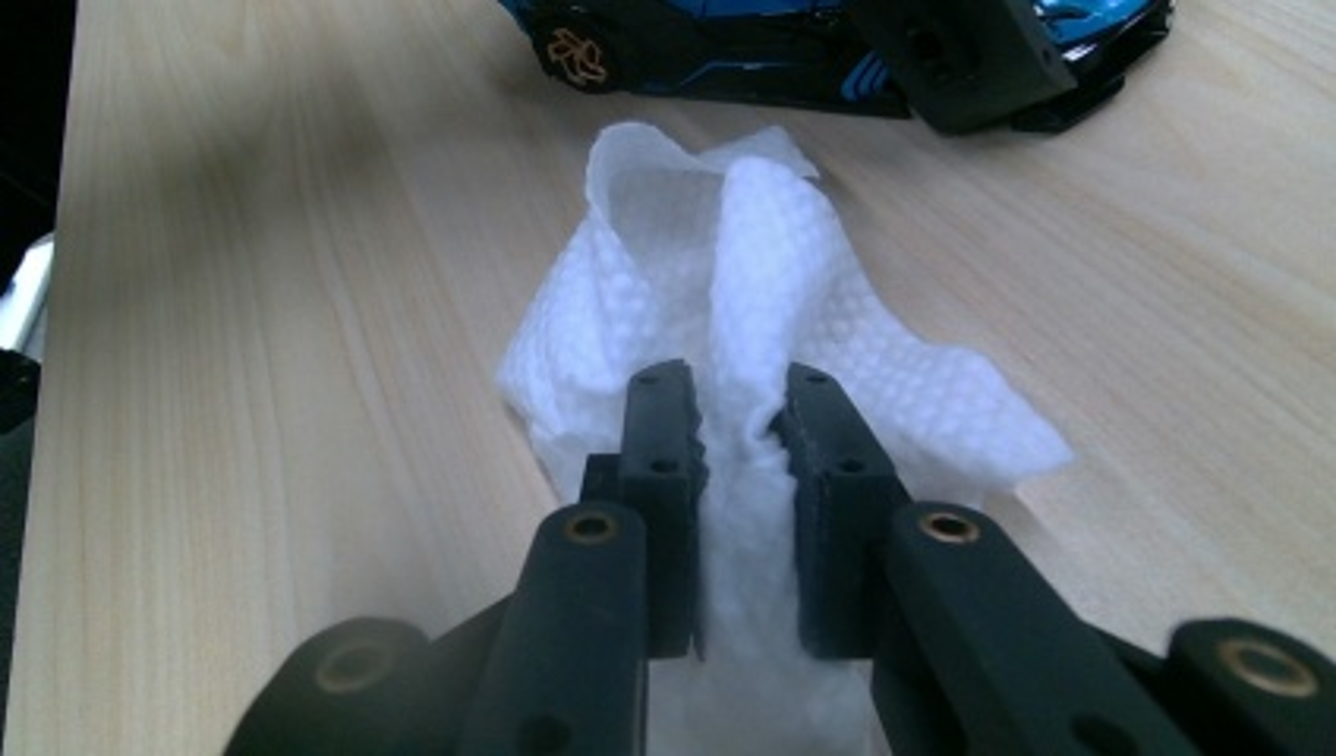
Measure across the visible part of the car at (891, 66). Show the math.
Physical size ≈ 13.4 cm
Endpoints: (540, 66), (1132, 66)
Size in pixels = 1132 - 540 = 592 px
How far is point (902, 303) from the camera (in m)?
0.117
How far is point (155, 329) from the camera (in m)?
0.178
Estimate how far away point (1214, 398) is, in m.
0.102
